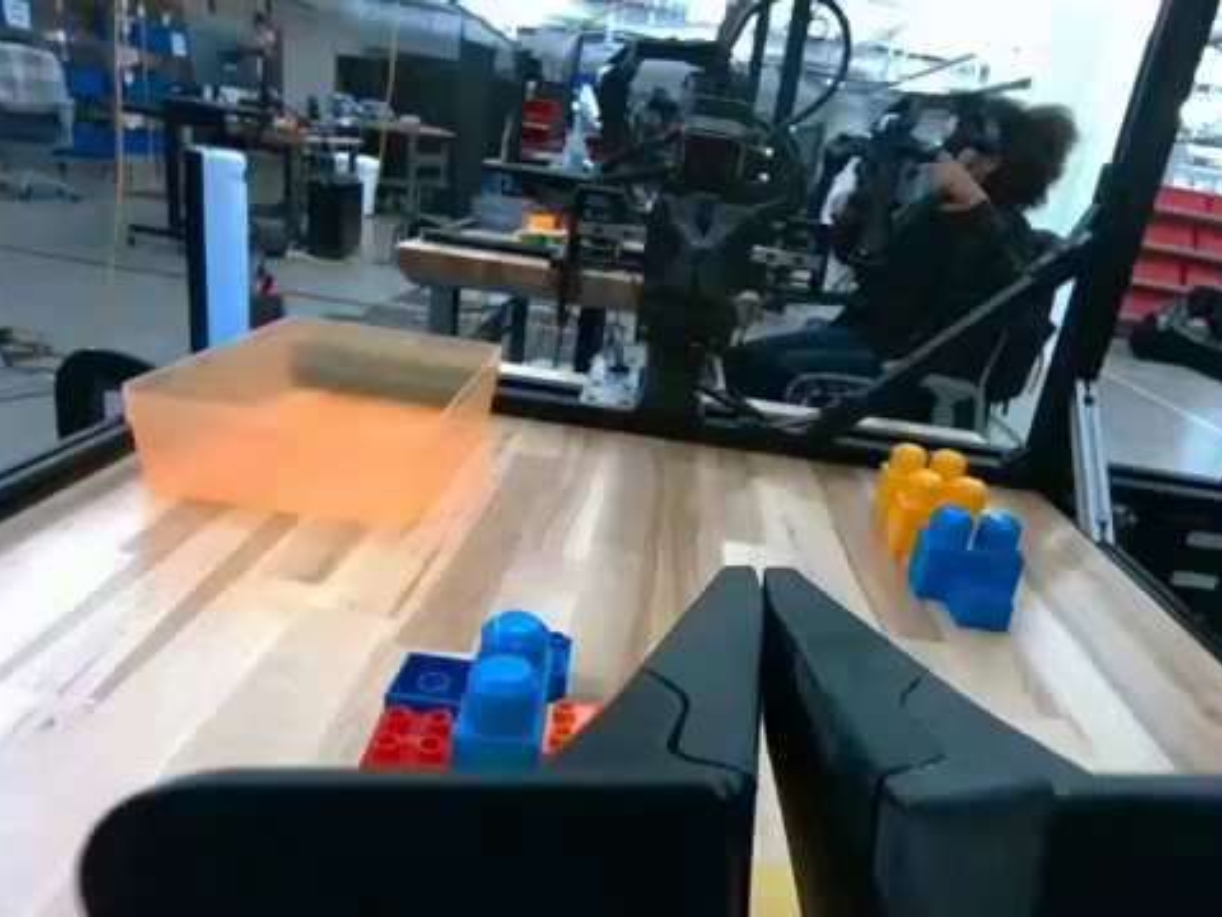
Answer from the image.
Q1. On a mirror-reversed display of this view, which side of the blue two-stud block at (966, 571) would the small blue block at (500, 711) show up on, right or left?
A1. right

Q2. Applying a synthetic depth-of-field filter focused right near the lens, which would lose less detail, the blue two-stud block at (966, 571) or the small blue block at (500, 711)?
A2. the small blue block

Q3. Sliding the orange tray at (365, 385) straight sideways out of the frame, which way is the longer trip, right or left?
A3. right

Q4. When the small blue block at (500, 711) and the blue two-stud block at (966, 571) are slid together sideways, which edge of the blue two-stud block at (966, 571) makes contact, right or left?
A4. left

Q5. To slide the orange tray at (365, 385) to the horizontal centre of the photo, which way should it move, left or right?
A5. right

